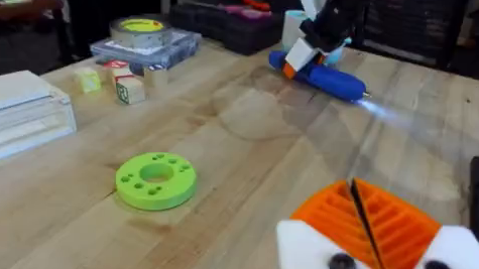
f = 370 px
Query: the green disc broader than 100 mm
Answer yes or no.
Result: No.
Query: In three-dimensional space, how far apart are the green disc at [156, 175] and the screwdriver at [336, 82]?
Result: Approximately 380 mm.
